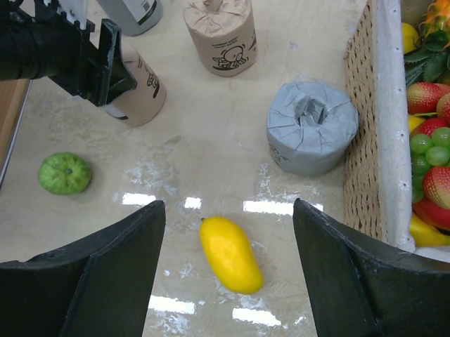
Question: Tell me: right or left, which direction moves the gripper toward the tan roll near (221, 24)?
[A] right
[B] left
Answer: B

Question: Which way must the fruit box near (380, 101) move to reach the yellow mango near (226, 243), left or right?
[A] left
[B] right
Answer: A

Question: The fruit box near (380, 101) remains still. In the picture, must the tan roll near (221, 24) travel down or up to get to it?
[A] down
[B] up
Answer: A

